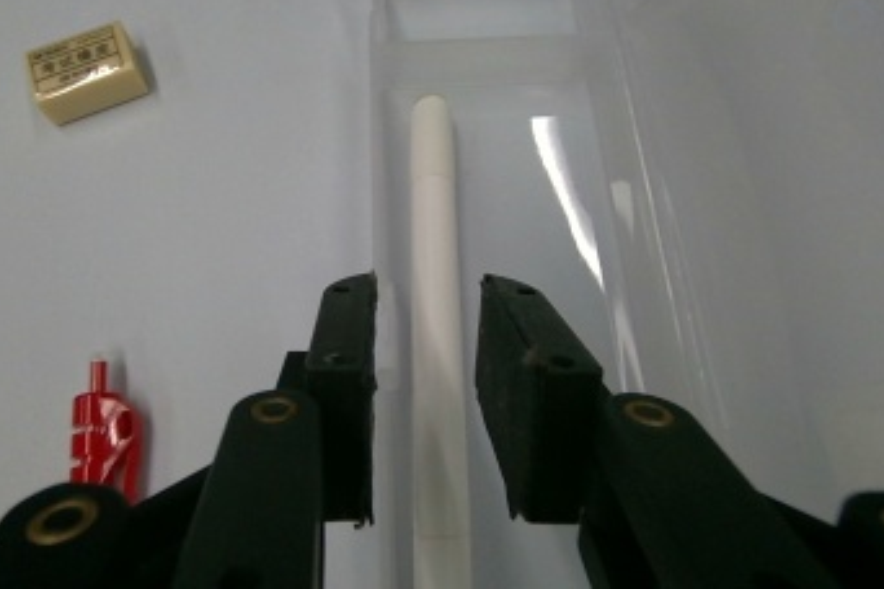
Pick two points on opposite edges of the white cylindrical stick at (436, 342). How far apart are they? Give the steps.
Real size ≈ 1.2 cm
Edge pixels: (411, 342), (460, 342)
Size in the image = 460 - 411 = 49 px
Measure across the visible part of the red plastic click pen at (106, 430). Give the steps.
Real size ≈ 1.6 cm
Edge pixels: (74, 429), (141, 432)
Size in the image = sqrt((141 - 74)^2 + (432 - 429)^2) = 67 px
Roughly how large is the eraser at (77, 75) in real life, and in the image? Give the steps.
Real size ≈ 3.1 cm
Edge pixels: (34, 92), (131, 56)
Size in the image = sqrt((131 - 34)^2 + (92 - 56)^2) = 103 px
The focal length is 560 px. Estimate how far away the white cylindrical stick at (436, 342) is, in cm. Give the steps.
Distance = focal length * real size / size in the image = 560 * 1.2 / 49 = 13.7 cm
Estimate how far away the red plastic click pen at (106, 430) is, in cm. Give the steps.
Distance = focal length * real size / size in the image = 560 * 1.6 / 67 = 13.4 cm
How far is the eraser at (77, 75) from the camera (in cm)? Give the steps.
Distance = focal length * real size / size in the image = 560 * 3.1 / 103 = 16.9 cm
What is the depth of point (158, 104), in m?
0.18
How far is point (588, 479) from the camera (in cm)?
7.4
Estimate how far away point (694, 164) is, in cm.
16.5
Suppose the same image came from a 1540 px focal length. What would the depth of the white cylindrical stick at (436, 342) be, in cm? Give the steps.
Distance = focal length * real size / size in the image = 1540 * 1.2 / 49 = 37.7 cm
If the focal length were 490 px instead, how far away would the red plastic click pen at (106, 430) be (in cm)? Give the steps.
Distance = focal length * real size / size in the image = 490 * 1.6 / 67 = 11.7 cm
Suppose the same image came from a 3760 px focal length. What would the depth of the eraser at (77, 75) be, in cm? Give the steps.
Distance = focal length * real size / size in the image = 3760 * 3.1 / 103 = 113.2 cm
